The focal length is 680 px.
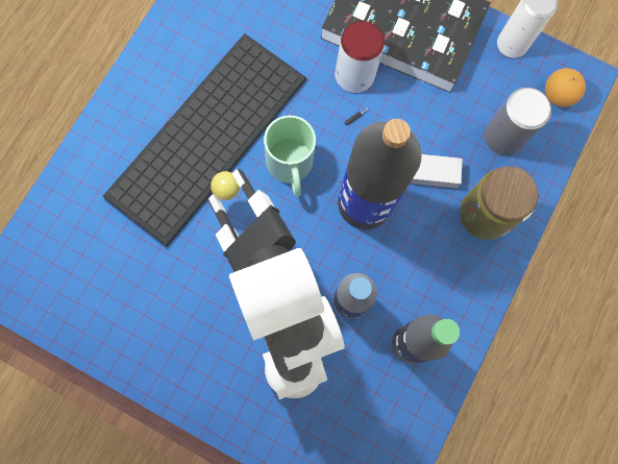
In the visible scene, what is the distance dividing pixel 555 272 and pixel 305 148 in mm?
1139

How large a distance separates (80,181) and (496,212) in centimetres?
64.0

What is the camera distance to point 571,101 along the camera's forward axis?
1096 mm

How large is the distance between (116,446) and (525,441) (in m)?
1.10

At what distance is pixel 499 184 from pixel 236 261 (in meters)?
0.39

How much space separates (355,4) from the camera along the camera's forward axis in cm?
112.5

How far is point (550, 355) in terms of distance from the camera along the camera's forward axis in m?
1.90

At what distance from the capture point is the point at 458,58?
111.0cm

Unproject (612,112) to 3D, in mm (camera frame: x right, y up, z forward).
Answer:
(915, 362, 2072)

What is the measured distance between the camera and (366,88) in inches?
43.95

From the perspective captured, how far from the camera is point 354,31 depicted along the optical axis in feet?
3.34

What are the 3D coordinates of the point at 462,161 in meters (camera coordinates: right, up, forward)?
(0.242, 0.112, 1.082)

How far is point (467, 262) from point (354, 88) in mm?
332

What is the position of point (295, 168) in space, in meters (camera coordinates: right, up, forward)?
(-0.020, 0.095, 1.009)

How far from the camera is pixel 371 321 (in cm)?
104.5

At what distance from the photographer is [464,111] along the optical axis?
1128mm

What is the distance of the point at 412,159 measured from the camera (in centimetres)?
83.3

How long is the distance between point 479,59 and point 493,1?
112.1 centimetres
